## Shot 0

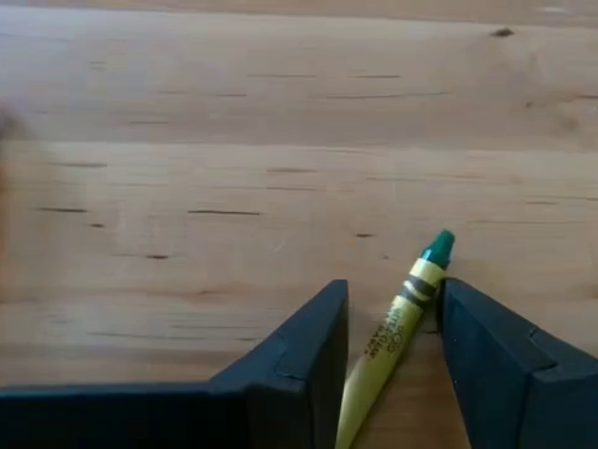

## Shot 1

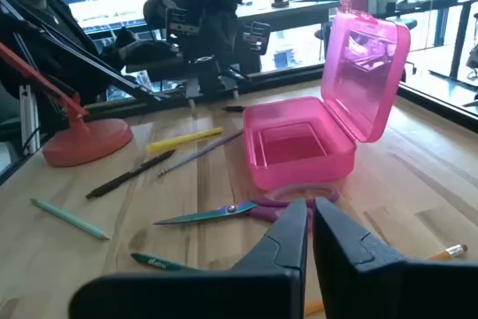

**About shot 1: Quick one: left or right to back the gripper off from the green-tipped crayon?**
right

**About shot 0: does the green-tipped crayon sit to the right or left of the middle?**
right

